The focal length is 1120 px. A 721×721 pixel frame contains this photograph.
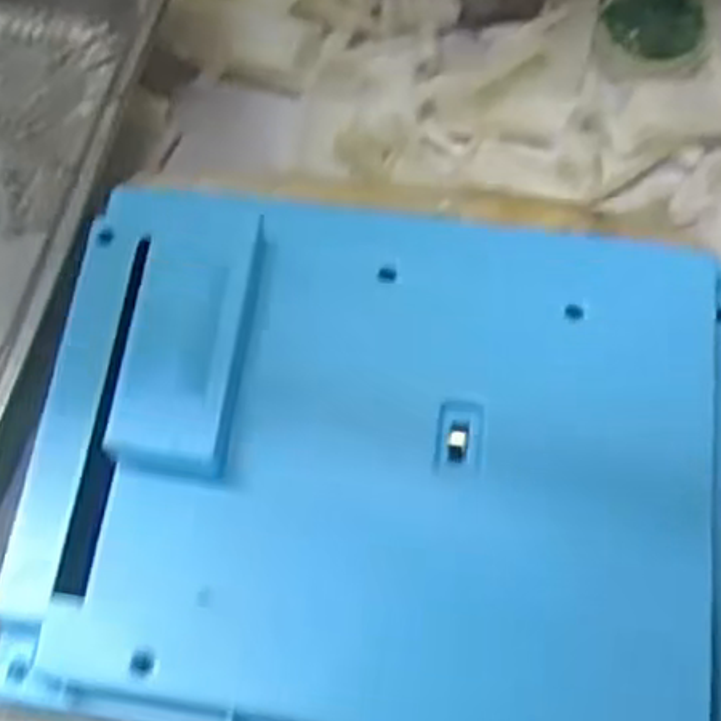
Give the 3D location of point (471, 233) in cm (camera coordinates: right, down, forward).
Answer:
(2.8, -3.2, 28.0)

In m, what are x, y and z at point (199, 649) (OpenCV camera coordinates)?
(-0.034, 0.060, 0.233)

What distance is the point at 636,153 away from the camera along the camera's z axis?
1.110 feet

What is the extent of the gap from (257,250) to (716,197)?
0.146 m

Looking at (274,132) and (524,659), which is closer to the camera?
(524,659)

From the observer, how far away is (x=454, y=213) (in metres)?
0.293

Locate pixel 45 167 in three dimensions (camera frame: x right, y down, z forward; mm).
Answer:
(-95, -58, 332)

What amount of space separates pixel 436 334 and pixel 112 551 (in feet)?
0.287

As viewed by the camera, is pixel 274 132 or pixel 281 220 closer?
pixel 281 220

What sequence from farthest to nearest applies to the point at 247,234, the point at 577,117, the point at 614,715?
the point at 577,117, the point at 247,234, the point at 614,715

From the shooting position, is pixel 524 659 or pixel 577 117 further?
pixel 577 117

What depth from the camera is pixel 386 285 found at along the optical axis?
0.264m

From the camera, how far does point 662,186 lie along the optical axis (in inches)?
13.64

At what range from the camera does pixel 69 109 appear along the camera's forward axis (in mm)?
338

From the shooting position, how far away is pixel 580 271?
273 millimetres

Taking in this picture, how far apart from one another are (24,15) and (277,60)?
82 mm

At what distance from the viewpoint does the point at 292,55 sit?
13.58 inches

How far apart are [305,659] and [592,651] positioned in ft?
0.194

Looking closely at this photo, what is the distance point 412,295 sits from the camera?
0.263 metres

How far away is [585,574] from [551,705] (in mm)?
28

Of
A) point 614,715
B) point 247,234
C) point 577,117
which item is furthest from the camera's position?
point 577,117

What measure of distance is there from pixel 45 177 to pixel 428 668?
0.188 metres

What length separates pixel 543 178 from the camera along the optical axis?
0.341 m
